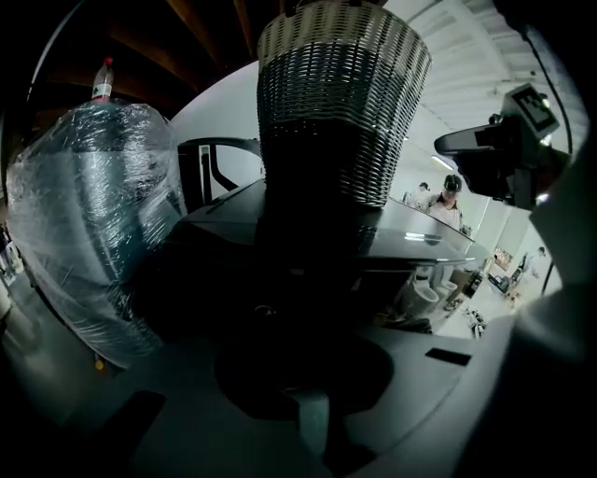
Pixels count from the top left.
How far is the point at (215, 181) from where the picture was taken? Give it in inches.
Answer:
I'd say 31.9 in.
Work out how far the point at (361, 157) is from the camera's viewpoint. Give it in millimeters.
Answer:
207 mm from the camera.
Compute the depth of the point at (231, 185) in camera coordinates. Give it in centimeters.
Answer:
I'd estimate 83.8 cm.
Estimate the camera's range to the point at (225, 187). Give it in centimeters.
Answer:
I'd say 82.8 cm.
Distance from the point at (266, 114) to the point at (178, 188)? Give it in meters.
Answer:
roughly 0.440 m
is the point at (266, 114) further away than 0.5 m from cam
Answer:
no
